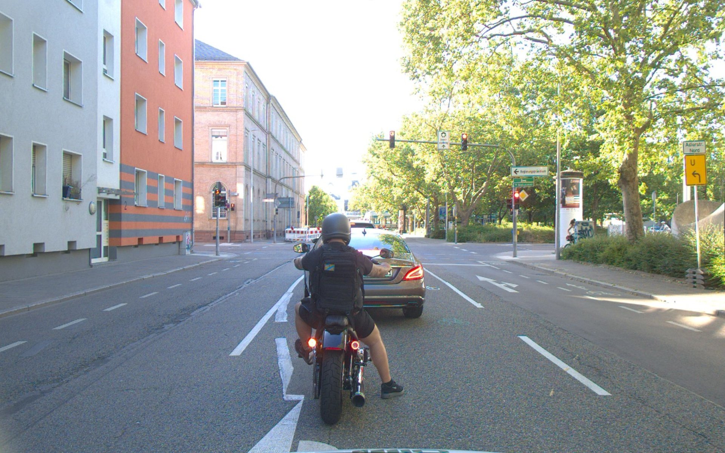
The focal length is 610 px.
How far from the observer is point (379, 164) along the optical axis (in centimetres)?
7611

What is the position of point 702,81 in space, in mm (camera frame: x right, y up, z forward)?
(11507, 4647, 20994)

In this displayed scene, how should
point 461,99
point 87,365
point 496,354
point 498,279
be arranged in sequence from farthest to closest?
point 461,99 → point 498,279 → point 496,354 → point 87,365

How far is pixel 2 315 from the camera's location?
34.7 ft

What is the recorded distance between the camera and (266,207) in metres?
60.0

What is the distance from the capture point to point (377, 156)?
73.8 metres

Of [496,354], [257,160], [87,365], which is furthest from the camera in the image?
[257,160]

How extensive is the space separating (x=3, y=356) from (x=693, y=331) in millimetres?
9625

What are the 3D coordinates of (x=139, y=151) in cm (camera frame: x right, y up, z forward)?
(-886, 265, 2360)

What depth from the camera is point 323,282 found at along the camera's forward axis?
4944 mm

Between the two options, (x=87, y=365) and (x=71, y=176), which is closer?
(x=87, y=365)

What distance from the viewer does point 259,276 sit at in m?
18.3

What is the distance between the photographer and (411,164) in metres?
69.7

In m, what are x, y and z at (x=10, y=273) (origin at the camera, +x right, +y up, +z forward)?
(-8.89, -1.21, 15.12)

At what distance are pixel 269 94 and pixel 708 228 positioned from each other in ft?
156

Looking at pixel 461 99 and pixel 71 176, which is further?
pixel 461 99

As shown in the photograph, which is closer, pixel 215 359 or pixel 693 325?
pixel 215 359

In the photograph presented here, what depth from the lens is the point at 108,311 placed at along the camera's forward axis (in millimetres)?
11235

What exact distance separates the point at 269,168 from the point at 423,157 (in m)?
15.3

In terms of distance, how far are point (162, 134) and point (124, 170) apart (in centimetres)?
509

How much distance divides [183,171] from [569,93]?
59.3 ft

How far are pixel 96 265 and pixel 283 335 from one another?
1379cm

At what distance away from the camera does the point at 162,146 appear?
26468 millimetres
